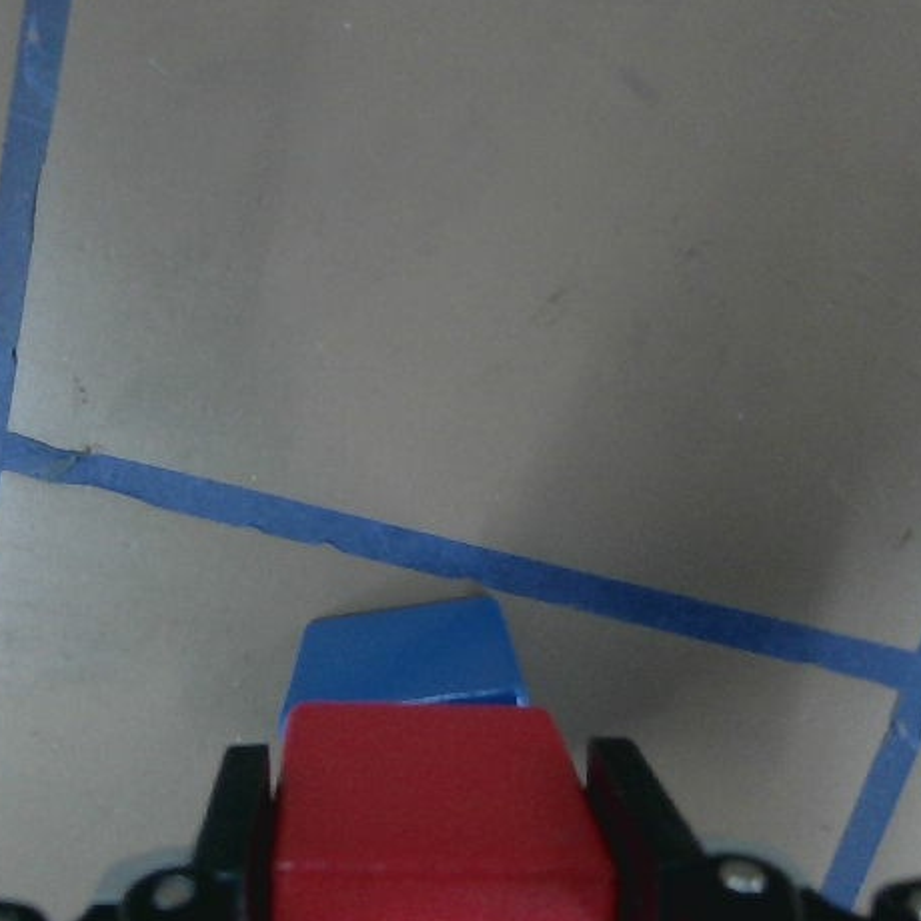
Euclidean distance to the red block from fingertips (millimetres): 19
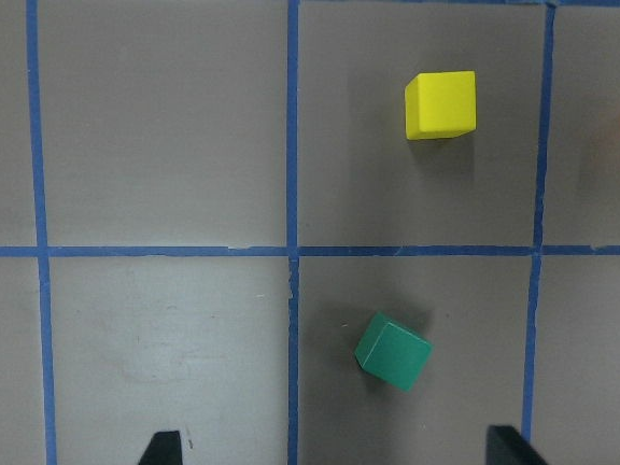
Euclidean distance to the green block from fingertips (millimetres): 298
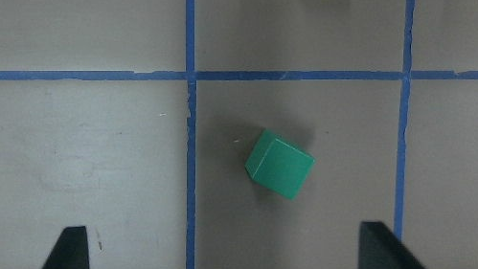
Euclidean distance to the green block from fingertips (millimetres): 304
